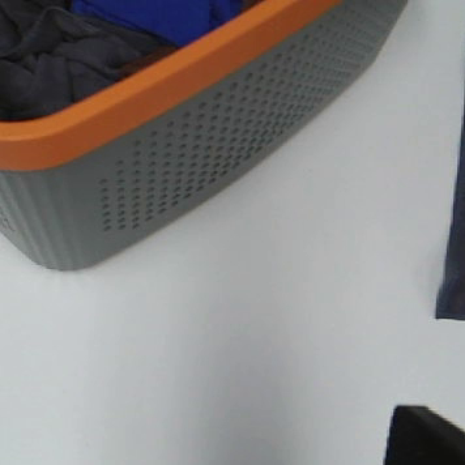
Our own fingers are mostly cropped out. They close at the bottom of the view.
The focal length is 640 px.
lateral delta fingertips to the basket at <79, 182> left: 4.0 cm
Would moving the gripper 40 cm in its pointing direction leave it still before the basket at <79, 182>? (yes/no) no
